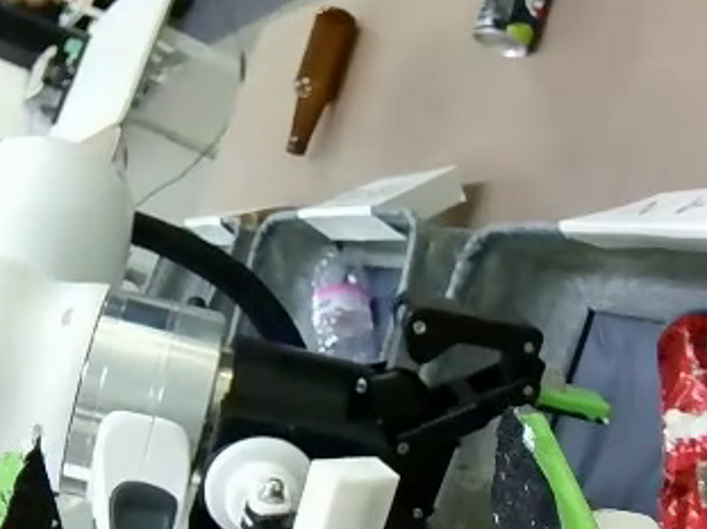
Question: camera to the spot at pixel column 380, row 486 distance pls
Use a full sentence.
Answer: From the viewpoint of this photo, the spot at pixel column 380, row 486 is 24.0 centimetres away.

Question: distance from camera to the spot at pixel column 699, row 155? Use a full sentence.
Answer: From the viewpoint of this photo, the spot at pixel column 699, row 155 is 53.1 centimetres away.

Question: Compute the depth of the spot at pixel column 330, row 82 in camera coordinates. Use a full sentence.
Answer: The camera sees the spot at pixel column 330, row 82 at a depth of 101.6 centimetres.

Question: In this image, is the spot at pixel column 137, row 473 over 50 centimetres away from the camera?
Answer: Nope.

